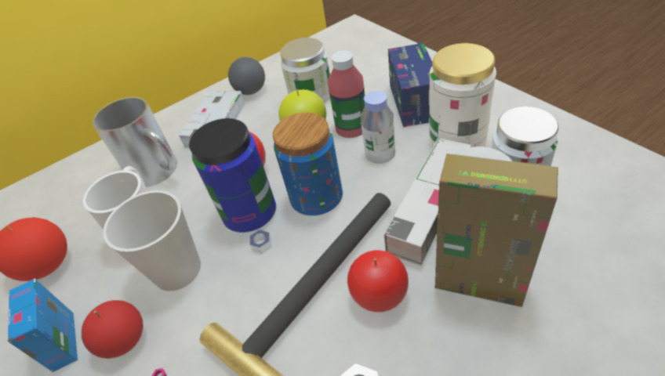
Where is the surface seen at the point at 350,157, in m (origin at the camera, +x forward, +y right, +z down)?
(0.685, 0.026, -0.045)

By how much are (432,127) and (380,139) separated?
0.075 meters

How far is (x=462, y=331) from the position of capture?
0.478 meters

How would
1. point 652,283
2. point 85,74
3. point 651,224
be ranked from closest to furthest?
1. point 652,283
2. point 651,224
3. point 85,74

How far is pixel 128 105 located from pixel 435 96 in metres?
0.450

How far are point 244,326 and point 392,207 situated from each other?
0.788ft

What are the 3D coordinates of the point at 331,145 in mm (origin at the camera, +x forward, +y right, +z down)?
(551, -1, -52)

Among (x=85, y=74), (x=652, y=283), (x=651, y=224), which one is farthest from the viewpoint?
(x=85, y=74)

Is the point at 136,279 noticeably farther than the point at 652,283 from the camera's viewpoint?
Yes

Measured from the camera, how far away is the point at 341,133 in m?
0.717

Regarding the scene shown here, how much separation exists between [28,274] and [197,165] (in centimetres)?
26.0

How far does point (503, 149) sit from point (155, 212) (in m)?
0.412

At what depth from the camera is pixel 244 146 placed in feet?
1.726

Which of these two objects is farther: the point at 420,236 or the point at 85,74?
the point at 85,74

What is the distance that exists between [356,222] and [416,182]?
9.1cm

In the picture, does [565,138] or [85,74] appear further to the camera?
[85,74]

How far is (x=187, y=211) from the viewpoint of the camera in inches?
25.83

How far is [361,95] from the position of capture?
671 mm

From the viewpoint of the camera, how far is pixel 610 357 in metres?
0.440

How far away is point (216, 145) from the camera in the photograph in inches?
20.61

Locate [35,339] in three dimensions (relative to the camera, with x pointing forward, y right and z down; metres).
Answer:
(0.469, -0.305, 0.156)

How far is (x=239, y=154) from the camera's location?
1.720 feet

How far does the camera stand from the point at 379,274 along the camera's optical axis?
0.469 metres
